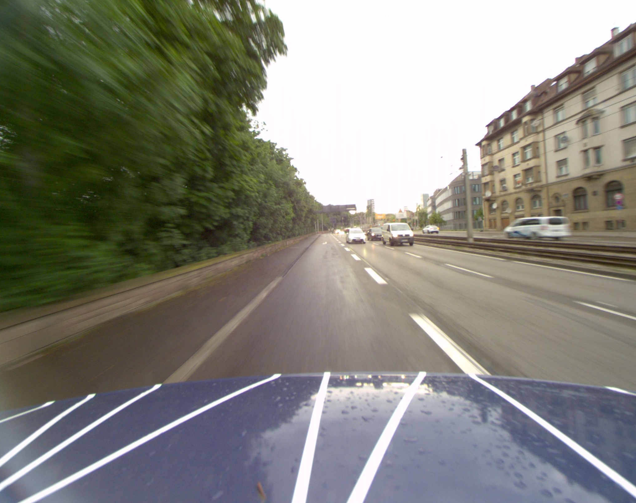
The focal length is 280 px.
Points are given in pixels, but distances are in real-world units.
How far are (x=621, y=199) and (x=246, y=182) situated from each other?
105 ft

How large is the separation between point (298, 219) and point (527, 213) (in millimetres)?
32389

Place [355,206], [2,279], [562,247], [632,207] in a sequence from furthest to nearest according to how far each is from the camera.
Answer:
[355,206] > [632,207] > [562,247] > [2,279]

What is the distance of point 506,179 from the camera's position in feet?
139

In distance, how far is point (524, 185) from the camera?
127 feet

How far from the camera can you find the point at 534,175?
1408 inches

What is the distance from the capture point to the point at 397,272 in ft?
33.7

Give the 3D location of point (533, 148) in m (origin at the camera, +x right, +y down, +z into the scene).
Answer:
(28.32, -13.49, 35.14)

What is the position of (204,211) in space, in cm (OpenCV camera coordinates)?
(-384, -137, 960)

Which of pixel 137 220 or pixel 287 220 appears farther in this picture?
pixel 287 220

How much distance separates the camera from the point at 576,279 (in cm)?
803

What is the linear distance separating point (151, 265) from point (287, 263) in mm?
6401

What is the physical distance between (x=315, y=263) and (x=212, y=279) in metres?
5.84

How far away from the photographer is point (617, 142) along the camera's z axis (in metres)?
25.5

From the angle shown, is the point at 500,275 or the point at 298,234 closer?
the point at 500,275

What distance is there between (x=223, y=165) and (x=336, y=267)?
20.3 feet

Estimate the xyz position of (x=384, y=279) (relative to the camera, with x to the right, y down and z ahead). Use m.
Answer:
(2.17, 0.87, 9.19)

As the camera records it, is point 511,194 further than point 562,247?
Yes

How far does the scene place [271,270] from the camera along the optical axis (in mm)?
11508

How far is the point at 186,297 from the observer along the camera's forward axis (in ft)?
23.0

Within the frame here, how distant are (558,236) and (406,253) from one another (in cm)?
1187

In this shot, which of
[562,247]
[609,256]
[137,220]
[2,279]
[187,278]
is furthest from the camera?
[562,247]

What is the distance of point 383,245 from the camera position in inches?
977
